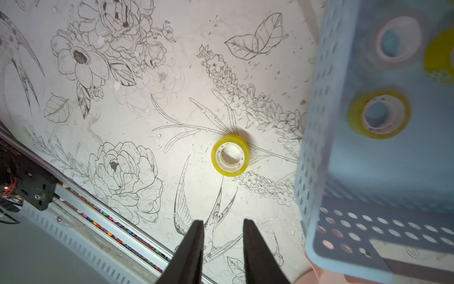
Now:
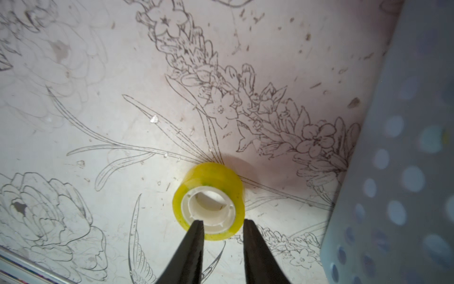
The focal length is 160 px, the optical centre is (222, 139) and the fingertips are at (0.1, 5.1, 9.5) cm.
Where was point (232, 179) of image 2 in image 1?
[243, 142]
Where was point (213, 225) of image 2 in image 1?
[231, 167]
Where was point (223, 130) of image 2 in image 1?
[238, 116]
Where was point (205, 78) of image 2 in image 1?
[231, 90]
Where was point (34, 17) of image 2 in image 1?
[154, 62]
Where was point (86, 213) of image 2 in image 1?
[154, 168]
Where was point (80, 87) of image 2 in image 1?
[168, 94]
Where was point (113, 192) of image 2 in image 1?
[173, 154]
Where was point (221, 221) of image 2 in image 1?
[236, 165]
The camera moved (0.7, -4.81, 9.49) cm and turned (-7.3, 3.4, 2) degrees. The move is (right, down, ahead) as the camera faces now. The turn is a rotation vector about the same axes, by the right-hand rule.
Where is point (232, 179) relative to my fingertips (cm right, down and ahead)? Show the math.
In image 1: (243, 142)
Lens distortion: small
Without the rotation = (243, 142) rotated by (7.3, -3.4, -2) degrees = (233, 121)
Shift in y = 121 − 179 = -58 px
Pixels from centre = 121 − 139 = -18 px
Depth = (focal length × move down − pixels from centre × move ahead) / shift = (160 × (-4.81) − (-18) × 9.49) / (-58) = (-769.6 − (-170.82)) / (-58) = -598.78 / (-58) = 10.3 cm
Right of the camera ≈ 0.6 cm
Down from the camera ≈ 2.4 cm
From the fingertips = (right, down, depth) − fingertips = (0.6, 2.4, 10.3) − (0.1, 5.1, 9.5) = (0.5, -2.7, 0.8) cm
Is that point where the fingertips would close? no
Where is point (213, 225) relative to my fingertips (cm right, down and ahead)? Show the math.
In image 1: (231, 167)
Lens distortion: small
Without the rotation = (231, 167) rotated by (7.3, -3.4, -2) degrees = (222, 146)
Shift in y = 146 − 225 = -79 px
Pixels from centre = 146 − 139 = 7 px
Depth = (focal length × move down − pixels from centre × move ahead) / shift = (160 × (-4.81) − 7 × 9.49) / (-79) = (-769.6 − 66.43) / (-79) = -836.03 / (-79) = 10.6 cm
Right of the camera ≈ -0.6 cm
Down from the camera ≈ 5.3 cm
From the fingertips = (right, down, depth) − fingertips = (-0.6, 5.3, 10.6) − (0.1, 5.1, 9.5) = (-0.7, 0.2, 1.1) cm
Is that point where the fingertips would close? maybe
